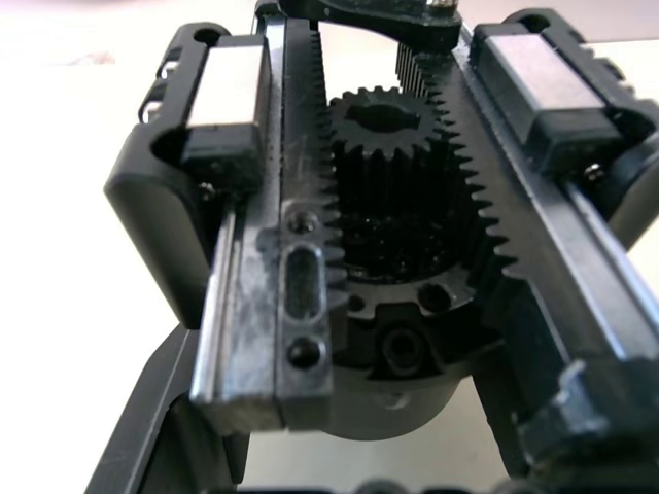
Input: What distance separates the point at (28, 349) from the camera, in inches?
Output: Around 4.4 in.
Input: what is distance of the point at (496, 115) to the camera
Measure in inches.
Output: Around 2.5 in.
Input: I want to know how far the point at (442, 31) is from the camera. Measure in inches.
Output: Around 2.9 in.
